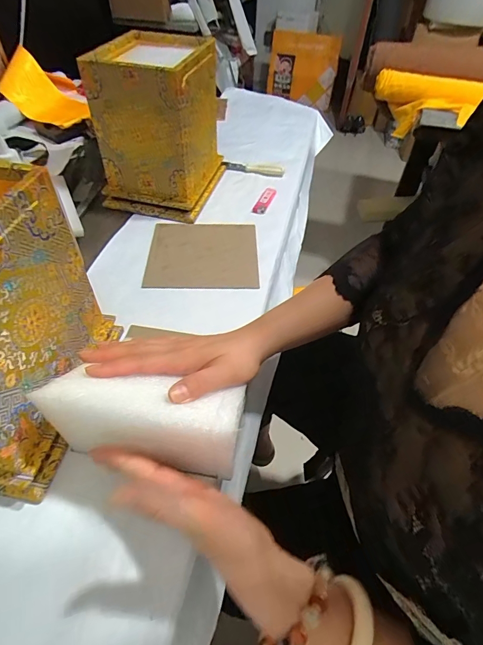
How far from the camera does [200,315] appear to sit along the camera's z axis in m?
0.533

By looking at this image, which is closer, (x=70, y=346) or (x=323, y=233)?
(x=70, y=346)

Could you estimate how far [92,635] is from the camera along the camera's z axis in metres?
0.277

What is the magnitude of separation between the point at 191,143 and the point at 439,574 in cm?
58.7

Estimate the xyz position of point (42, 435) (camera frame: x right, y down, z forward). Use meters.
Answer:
(-0.186, 0.105, 0.344)

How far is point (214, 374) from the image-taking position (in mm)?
329

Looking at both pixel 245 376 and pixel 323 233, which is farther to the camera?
pixel 323 233

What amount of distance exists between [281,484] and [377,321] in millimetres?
870

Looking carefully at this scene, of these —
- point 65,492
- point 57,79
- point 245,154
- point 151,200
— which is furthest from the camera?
point 57,79

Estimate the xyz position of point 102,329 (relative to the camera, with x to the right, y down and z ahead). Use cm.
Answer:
(-16.3, 0.8, 43.3)

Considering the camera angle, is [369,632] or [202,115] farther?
[202,115]

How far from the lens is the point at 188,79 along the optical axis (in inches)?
19.84

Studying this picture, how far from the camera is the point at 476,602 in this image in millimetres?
205

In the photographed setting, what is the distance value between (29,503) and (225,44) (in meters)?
1.820

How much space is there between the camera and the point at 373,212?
5.455 feet

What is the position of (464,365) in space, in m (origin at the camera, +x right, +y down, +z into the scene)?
(0.135, 0.026, 0.224)

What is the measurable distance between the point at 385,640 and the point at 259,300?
39.1cm

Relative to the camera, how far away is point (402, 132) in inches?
39.90

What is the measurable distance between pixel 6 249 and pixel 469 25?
2.496m

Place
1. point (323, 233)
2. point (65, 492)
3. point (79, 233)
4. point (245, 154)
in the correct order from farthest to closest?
1. point (323, 233)
2. point (245, 154)
3. point (79, 233)
4. point (65, 492)

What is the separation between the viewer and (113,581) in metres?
0.299

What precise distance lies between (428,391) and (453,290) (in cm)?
7.0

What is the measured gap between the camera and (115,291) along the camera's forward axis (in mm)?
509
